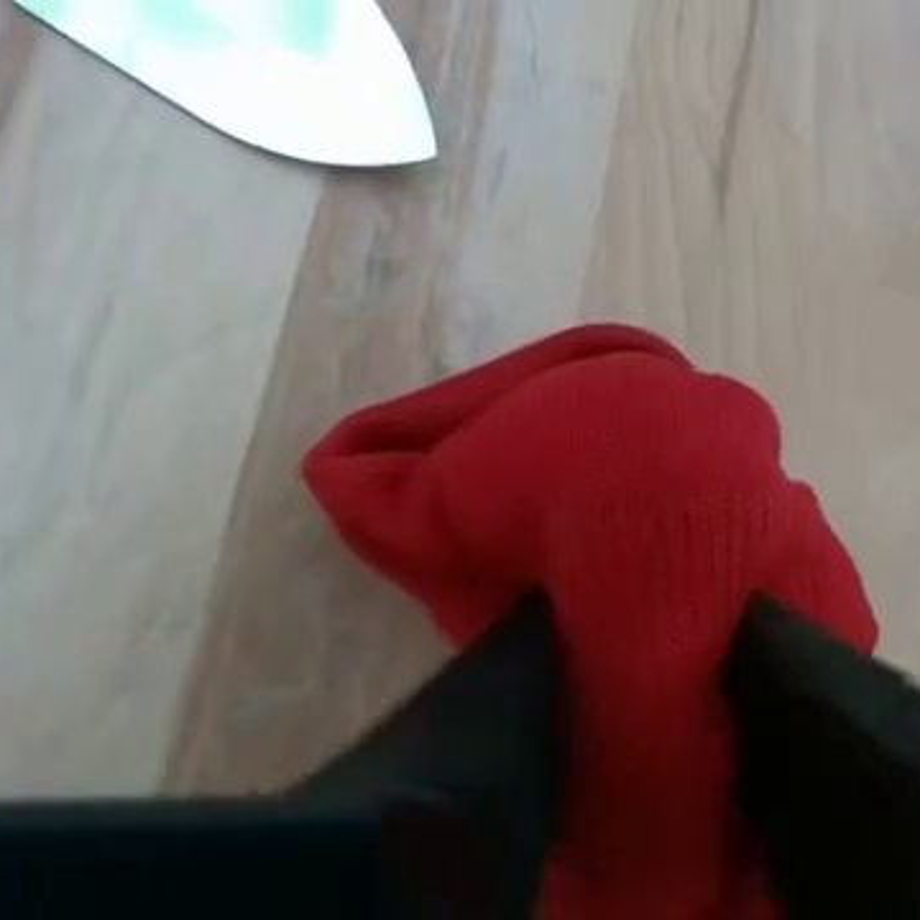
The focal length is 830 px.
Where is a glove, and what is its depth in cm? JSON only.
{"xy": [596, 486], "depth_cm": 8.9}
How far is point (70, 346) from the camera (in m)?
0.108
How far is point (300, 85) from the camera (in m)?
0.124
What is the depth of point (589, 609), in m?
0.086
